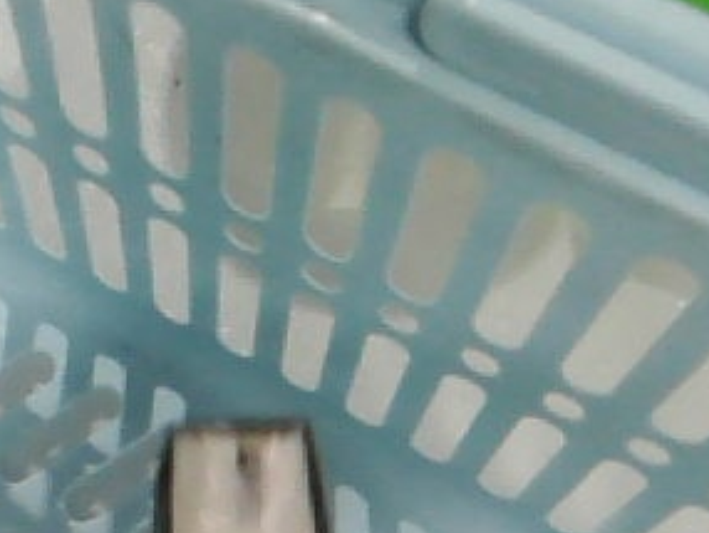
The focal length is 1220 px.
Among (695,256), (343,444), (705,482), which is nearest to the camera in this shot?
(695,256)

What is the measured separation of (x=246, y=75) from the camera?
21.1cm

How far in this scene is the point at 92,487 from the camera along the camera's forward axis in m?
0.323

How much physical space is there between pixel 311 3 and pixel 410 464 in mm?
159

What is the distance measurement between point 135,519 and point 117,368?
0.043 meters

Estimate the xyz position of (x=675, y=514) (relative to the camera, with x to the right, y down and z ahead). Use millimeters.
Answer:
(72, 56, 279)

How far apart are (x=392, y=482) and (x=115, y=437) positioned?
0.077 meters

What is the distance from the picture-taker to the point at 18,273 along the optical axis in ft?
1.113

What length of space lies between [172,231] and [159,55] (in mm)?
64

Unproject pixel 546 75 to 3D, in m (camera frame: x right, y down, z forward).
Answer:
(0.027, -0.027, 0.180)

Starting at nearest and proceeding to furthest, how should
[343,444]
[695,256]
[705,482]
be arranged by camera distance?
1. [695,256]
2. [705,482]
3. [343,444]

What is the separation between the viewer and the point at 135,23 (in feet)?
0.701

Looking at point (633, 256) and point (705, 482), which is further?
point (705, 482)

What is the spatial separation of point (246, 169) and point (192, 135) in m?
0.012

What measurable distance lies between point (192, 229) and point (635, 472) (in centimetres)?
11.0

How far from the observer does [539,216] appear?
20.8 centimetres

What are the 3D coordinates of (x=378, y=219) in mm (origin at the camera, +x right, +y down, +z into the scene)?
(4, -9, 228)

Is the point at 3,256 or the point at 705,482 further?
the point at 3,256

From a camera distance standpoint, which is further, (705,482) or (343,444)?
(343,444)

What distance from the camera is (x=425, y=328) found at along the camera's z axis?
255mm

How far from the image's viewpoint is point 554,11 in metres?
0.177

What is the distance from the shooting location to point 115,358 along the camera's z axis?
0.337 meters

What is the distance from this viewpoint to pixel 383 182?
21.7 centimetres
